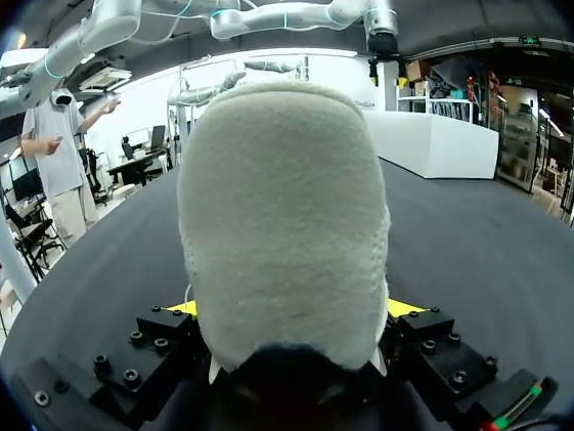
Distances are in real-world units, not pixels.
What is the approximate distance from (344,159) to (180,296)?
0.156 metres

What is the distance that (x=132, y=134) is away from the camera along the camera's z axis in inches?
153.60

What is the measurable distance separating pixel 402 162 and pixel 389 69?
16.457 ft

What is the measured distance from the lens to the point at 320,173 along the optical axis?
0.052 metres

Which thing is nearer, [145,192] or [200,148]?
[200,148]

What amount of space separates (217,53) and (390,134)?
185.29 inches

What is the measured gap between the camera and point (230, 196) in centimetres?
5.3

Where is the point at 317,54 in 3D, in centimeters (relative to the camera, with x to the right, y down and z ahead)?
(63.1, -356.8, 375.8)

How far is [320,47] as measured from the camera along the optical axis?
356.2cm

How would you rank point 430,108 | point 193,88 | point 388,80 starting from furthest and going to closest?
point 388,80 > point 430,108 > point 193,88

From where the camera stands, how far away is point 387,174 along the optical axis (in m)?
0.418

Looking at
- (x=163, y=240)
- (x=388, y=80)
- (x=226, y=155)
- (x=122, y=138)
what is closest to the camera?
(x=226, y=155)

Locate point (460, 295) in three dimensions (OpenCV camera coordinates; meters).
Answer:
(0.133, 0.061, 0.117)

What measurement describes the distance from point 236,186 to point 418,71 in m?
5.123

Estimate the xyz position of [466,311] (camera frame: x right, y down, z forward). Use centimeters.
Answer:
(12.7, 6.9, 10.2)

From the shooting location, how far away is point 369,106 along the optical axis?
364.3cm

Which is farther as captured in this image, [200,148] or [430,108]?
[430,108]

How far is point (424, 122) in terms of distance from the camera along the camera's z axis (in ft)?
1.157

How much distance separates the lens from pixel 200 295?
0.059m

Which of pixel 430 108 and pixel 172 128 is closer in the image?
pixel 172 128

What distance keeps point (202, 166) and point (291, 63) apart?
169.3cm

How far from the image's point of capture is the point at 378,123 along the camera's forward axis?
1.808 feet

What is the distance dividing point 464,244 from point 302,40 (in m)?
5.003
